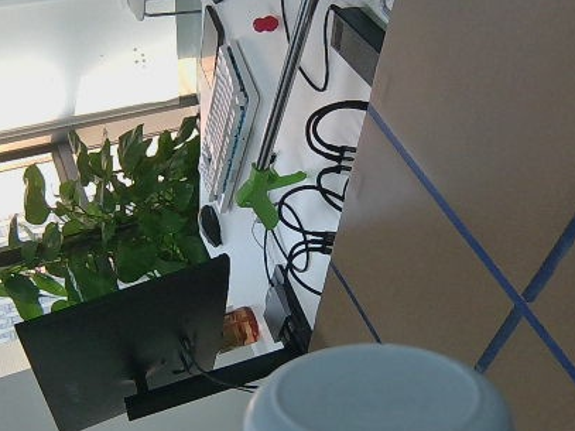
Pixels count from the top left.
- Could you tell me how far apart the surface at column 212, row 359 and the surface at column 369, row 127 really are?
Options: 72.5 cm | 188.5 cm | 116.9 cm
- 72.5 cm
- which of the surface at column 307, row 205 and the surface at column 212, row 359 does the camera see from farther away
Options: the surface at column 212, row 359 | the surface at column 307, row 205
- the surface at column 212, row 359
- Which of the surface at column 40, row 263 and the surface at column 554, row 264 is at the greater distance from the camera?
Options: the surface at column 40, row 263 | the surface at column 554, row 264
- the surface at column 40, row 263
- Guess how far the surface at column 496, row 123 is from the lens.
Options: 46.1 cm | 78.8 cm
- 46.1 cm
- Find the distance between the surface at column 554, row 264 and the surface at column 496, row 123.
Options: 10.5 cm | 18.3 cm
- 10.5 cm
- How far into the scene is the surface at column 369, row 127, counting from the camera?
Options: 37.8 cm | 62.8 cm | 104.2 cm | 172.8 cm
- 62.8 cm
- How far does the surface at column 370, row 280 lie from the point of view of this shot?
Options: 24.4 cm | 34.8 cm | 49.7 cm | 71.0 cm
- 71.0 cm
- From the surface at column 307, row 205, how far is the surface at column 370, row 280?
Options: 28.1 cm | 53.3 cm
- 28.1 cm
